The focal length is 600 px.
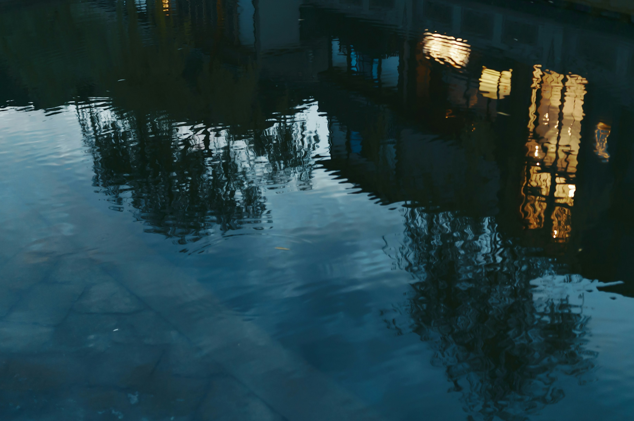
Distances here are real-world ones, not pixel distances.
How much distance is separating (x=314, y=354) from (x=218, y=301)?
1228 mm

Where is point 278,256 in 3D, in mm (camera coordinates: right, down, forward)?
(-429, 504, 6570)

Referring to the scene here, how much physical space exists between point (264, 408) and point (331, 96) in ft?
28.8

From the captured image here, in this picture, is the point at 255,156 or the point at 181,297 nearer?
the point at 181,297

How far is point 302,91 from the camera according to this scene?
42.4 ft

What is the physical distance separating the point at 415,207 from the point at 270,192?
1960mm

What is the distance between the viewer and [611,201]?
25.9 feet

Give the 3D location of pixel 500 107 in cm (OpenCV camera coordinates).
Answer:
(346, -195, 1127)

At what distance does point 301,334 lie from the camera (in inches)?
211

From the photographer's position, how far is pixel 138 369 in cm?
493

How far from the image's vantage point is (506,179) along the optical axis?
8.49m

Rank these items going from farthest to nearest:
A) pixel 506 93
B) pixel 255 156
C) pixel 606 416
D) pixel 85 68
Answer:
pixel 85 68 > pixel 506 93 > pixel 255 156 > pixel 606 416

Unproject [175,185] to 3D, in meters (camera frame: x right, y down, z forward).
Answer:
(-2.01, -0.36, 8.50)

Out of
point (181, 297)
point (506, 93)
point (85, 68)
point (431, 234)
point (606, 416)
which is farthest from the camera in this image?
point (85, 68)

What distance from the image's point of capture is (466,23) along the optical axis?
18023 mm

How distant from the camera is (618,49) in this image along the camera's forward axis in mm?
14292

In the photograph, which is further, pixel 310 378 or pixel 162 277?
pixel 162 277

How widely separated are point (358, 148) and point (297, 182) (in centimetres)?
132

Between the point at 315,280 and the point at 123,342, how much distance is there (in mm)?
1952

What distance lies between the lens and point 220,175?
879cm

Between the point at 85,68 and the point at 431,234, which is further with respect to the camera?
the point at 85,68

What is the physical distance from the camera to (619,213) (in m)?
7.59

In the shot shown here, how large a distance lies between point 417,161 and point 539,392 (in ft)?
15.7
